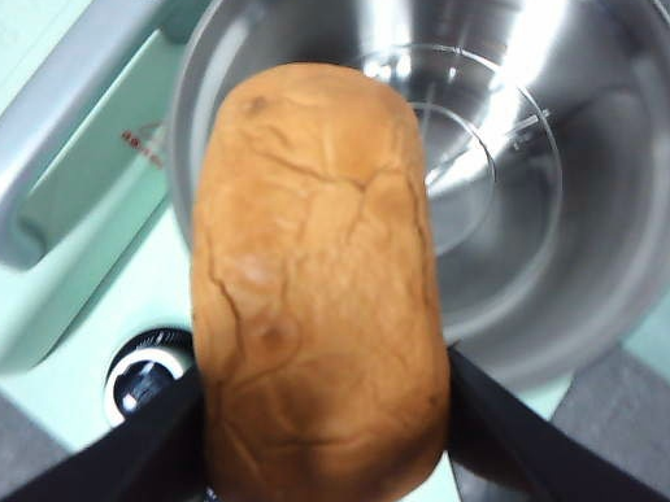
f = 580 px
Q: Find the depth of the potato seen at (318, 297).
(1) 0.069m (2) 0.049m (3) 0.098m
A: 3
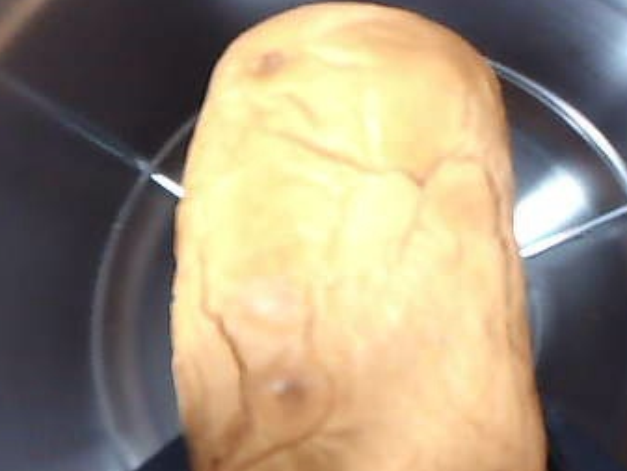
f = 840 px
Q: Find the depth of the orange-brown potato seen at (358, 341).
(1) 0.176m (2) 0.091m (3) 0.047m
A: 2
